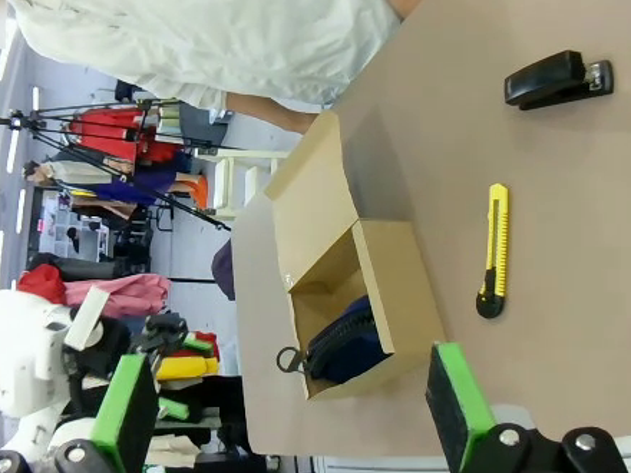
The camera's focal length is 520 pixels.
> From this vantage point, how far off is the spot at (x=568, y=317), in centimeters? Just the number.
46.5
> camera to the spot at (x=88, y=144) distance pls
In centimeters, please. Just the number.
367.4
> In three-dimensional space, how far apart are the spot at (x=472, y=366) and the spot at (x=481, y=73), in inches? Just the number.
13.6
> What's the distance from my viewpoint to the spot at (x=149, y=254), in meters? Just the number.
6.457
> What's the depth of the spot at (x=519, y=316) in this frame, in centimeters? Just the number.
52.4
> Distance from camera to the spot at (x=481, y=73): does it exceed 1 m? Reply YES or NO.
NO
